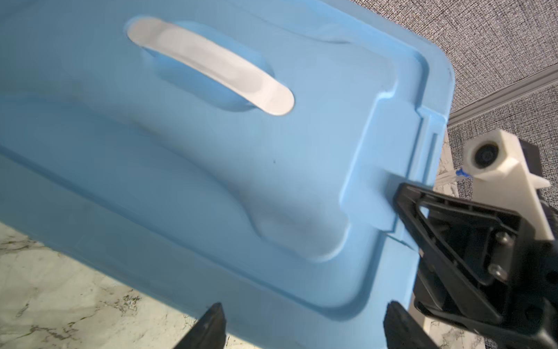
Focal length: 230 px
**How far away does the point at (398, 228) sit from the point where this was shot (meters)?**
0.138 meters

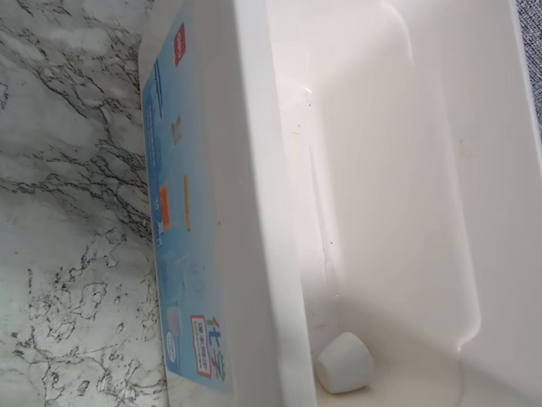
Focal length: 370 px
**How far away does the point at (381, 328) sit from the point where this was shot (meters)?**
0.335 meters

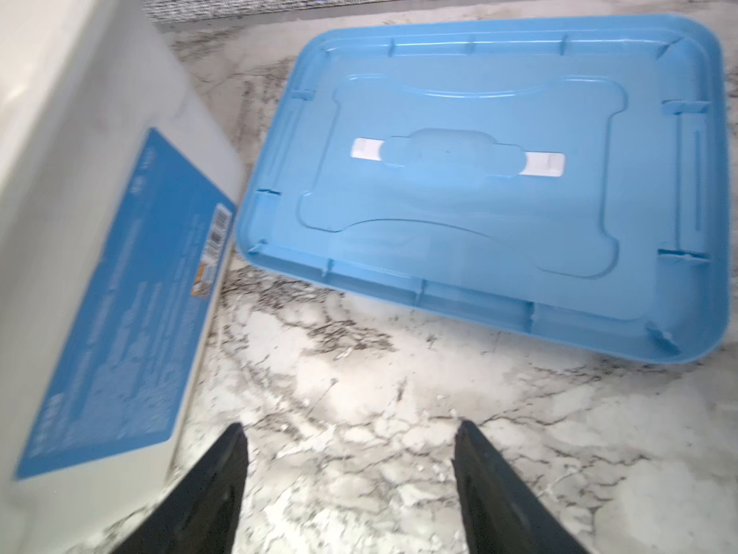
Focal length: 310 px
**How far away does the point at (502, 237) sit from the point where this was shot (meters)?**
0.233 meters

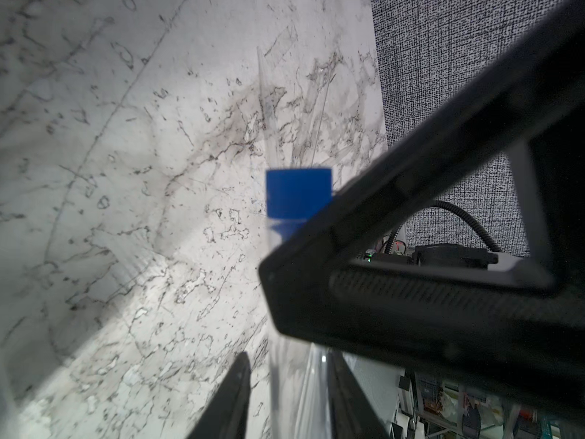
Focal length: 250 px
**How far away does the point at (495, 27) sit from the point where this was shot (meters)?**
0.394 meters

